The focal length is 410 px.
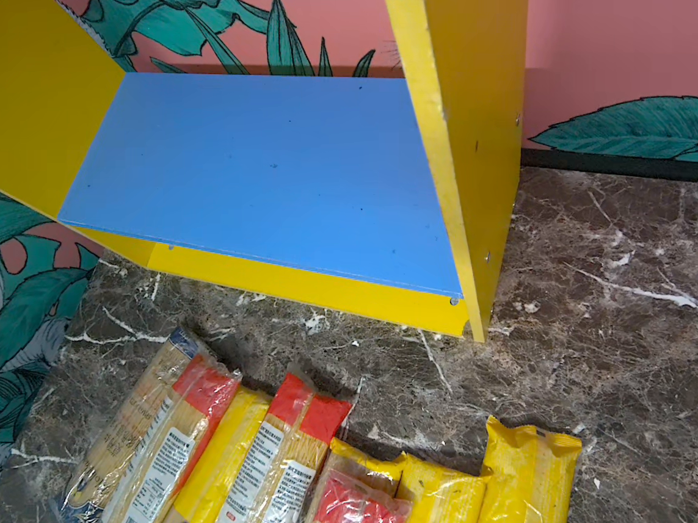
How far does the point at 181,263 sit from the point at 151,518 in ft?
1.03

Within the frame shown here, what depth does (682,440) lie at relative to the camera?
13.53 inches

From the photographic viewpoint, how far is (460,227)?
0.756ft

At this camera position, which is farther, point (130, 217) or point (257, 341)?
point (257, 341)

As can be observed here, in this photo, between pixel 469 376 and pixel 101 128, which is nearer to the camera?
pixel 469 376

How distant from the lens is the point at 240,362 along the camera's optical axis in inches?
21.35

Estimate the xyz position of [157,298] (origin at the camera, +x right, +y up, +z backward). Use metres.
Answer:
(-0.276, -0.054, -0.632)

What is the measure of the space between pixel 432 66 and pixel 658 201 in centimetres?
43.5

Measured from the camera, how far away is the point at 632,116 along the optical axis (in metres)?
0.45

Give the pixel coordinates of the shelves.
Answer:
(478, 126)

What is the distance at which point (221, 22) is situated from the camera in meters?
0.56

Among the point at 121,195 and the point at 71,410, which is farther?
the point at 71,410

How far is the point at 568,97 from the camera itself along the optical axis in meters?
0.46

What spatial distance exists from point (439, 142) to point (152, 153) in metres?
0.44

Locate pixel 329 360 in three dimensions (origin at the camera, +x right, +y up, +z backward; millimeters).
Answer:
(-22, -116, -502)

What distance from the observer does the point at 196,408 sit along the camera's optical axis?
1.574 ft

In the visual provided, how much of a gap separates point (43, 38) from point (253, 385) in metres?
0.42

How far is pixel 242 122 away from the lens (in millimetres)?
490

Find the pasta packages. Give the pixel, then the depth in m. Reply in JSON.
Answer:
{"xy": [294, 506], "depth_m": 0.420}
